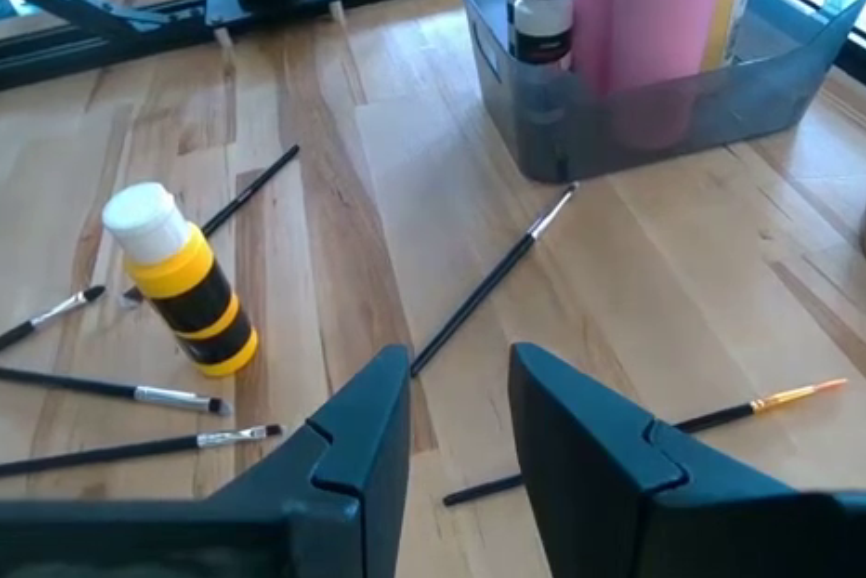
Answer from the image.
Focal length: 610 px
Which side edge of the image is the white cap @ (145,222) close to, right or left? left
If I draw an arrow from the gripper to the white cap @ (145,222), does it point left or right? left
